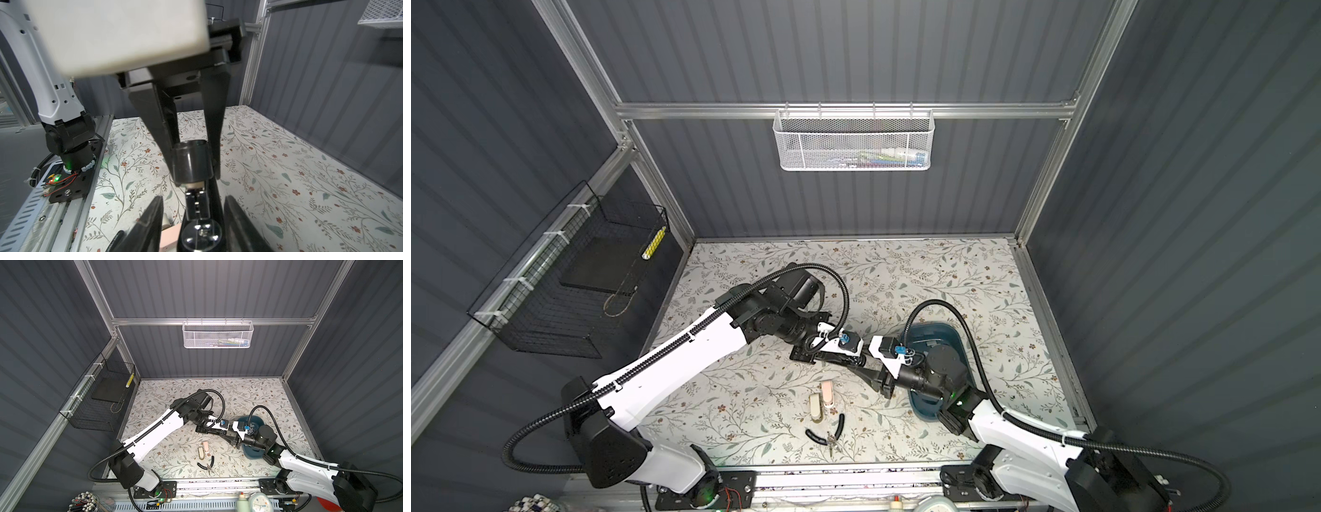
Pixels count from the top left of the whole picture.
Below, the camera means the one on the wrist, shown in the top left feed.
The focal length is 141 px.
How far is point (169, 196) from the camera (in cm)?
33.0
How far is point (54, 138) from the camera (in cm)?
29.6
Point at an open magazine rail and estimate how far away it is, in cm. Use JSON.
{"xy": [196, 204], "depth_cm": 8.2}
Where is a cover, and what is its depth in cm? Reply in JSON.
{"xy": [191, 161], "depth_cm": 9.0}
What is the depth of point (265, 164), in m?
0.434
